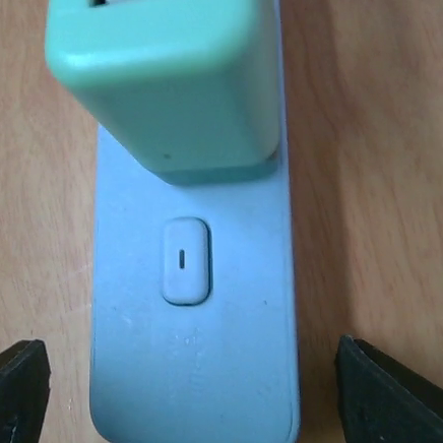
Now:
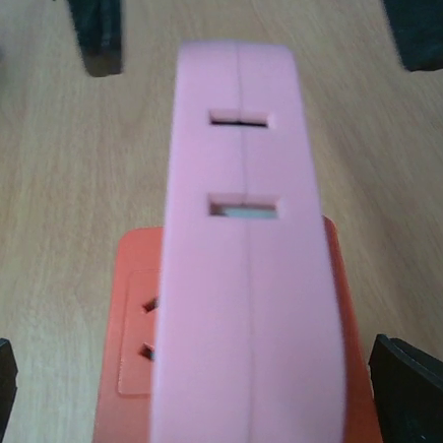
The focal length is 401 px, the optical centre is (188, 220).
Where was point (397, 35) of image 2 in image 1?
moved
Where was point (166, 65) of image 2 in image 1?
out of view
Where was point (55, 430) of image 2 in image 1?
out of view
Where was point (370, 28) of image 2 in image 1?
out of view
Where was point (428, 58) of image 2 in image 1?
moved
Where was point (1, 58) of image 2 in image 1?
out of view
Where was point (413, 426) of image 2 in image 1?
on the gripper
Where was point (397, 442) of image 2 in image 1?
on the gripper
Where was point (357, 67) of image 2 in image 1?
out of view
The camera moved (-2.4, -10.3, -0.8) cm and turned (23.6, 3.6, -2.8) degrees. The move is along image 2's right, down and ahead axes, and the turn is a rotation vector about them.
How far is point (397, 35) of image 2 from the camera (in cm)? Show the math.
Same point in image 1: it moved, so can't triangulate
Depth by eye ≈ 7.7 cm
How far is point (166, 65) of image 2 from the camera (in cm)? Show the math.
Same point in image 1: out of view, so can't triangulate
Depth by eye ≈ 29.9 cm
